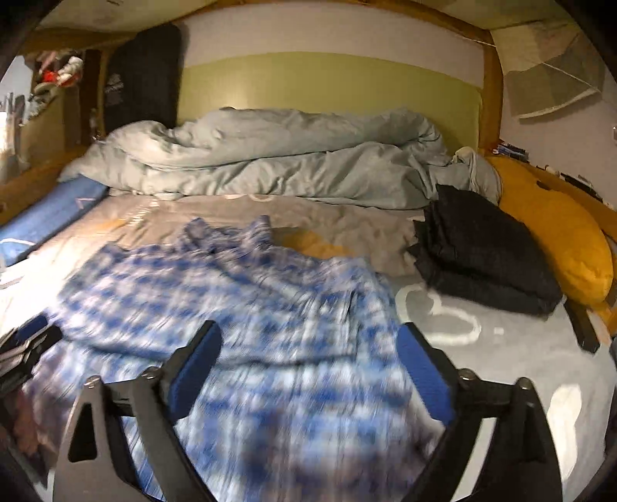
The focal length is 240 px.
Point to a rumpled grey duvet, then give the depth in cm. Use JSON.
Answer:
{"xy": [270, 162], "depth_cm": 63.1}

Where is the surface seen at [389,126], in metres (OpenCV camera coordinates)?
(0.277, -0.444, 0.685)

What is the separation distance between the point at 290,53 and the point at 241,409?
1.15 meters

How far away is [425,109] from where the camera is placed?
32.16 inches

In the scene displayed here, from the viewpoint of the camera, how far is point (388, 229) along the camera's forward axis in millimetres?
522

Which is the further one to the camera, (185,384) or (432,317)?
(432,317)

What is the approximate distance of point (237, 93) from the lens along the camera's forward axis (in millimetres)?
830

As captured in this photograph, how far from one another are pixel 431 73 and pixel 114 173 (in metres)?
1.42

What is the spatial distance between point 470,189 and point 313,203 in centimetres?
51.7

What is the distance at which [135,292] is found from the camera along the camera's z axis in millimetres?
278

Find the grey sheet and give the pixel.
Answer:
(521, 348)

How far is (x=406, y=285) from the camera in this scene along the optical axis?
13.66 inches

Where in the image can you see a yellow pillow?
(555, 228)

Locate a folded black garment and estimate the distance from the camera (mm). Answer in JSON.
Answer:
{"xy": [482, 251], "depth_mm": 277}

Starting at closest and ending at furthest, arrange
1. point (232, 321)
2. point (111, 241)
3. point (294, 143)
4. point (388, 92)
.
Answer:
point (232, 321) < point (111, 241) < point (294, 143) < point (388, 92)

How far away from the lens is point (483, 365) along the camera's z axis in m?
0.21

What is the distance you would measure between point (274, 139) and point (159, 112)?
738mm

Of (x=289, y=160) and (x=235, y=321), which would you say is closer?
(x=235, y=321)

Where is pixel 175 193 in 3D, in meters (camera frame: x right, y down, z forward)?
(-0.422, -0.203, 0.652)

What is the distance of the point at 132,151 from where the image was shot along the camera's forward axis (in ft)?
2.10

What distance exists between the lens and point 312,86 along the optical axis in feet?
2.66
